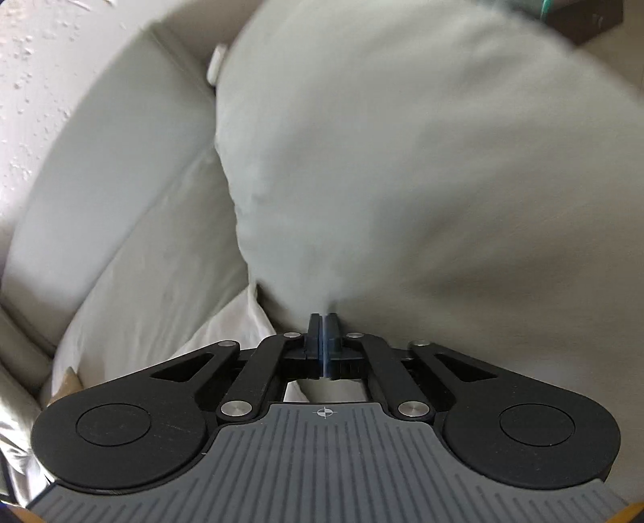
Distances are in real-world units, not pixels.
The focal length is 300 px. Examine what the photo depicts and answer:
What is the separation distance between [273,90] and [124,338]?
0.301 metres

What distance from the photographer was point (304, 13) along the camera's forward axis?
0.670 feet

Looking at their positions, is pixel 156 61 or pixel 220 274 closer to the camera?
pixel 220 274

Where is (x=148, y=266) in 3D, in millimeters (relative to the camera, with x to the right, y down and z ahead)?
(-212, 11, 305)

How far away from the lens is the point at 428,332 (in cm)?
11.3

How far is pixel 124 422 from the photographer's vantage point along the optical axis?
4.5cm

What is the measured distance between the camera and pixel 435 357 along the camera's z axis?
8.1cm

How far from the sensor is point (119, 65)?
0.309 meters

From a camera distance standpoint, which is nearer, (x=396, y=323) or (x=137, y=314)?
(x=396, y=323)

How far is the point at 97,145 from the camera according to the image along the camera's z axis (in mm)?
367

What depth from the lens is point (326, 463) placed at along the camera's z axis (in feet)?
0.141

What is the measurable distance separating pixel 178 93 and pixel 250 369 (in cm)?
44.5

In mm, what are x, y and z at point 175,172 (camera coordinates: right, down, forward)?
(-228, -125, 388)

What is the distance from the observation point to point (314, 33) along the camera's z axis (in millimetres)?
182

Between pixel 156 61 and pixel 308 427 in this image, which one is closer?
pixel 308 427

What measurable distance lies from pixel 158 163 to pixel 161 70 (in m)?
0.152

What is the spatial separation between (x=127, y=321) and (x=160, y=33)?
415mm
